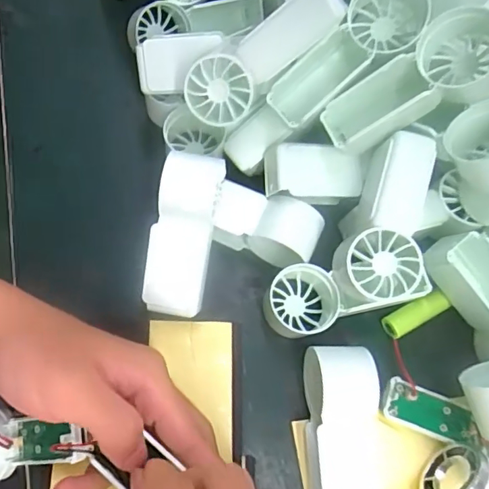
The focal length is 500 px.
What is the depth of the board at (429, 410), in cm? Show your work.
Edges: (384, 395), (476, 434)
Physical size ~ 5.8 cm
Apparent size = sqrt((476 - 384)**2 + (434 - 395)**2) = 100 px
Distance = focal length * physical size / apparent size = 500 * 5.8 / 100 = 29.0 cm
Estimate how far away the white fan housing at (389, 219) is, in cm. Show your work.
Edges: (396, 132), (388, 305)
Physical size ~ 9.7 cm
Apparent size = sqrt((396 - 388)**2 + (305 - 132)**2) = 173 px
Distance = focal length * physical size / apparent size = 500 * 9.7 / 173 = 28.0 cm
